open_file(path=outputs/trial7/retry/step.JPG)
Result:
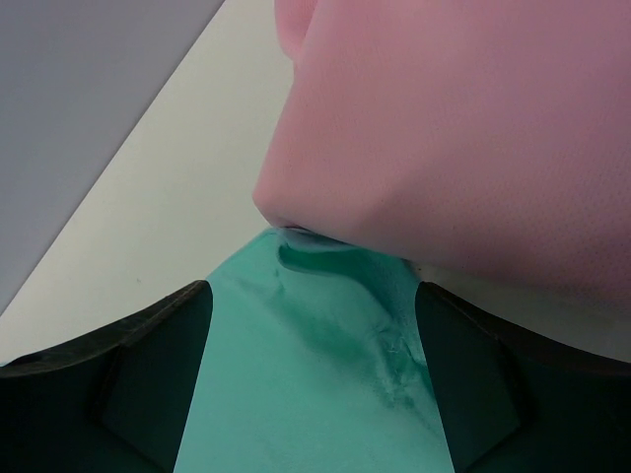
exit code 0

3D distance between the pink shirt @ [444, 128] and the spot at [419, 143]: 0.8 cm
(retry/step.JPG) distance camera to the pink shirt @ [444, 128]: 10.6 cm
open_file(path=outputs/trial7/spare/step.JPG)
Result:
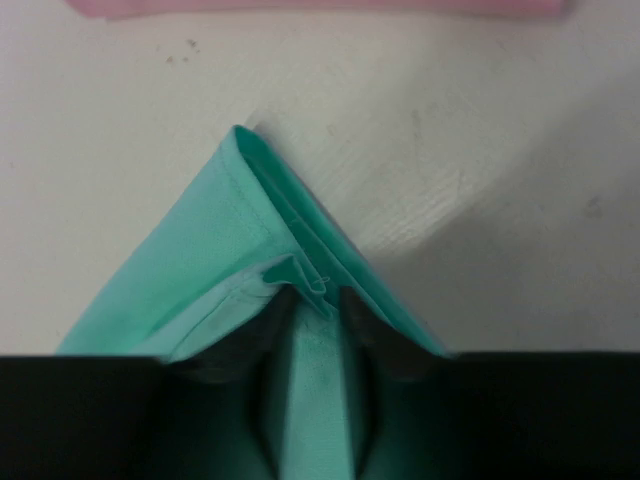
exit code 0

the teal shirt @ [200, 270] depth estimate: 19.8 cm
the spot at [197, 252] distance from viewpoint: 19.8 cm
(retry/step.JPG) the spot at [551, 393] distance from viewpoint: 6.1 cm
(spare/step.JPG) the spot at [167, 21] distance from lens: 20.1 cm
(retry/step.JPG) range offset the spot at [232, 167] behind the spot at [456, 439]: 10.4 cm
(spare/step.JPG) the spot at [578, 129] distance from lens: 12.0 cm
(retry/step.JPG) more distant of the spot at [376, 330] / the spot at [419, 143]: the spot at [376, 330]
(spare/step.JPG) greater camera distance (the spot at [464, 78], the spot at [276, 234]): the spot at [276, 234]
